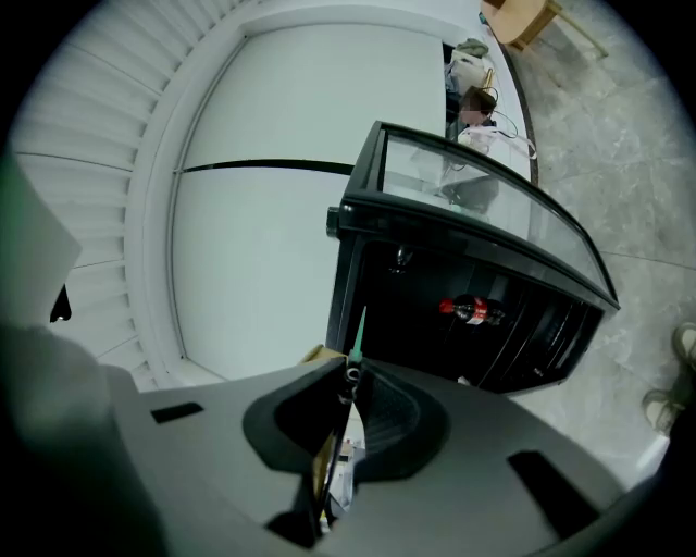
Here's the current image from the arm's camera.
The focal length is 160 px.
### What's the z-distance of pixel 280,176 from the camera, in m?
Estimated at 0.867 m.

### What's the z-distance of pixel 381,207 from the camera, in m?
Estimated at 0.165 m.

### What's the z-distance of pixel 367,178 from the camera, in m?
Estimated at 0.184 m.

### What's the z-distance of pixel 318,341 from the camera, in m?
Estimated at 1.040 m.

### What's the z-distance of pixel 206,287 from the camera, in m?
Estimated at 1.020 m.

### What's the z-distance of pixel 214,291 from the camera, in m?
Estimated at 1.019 m.

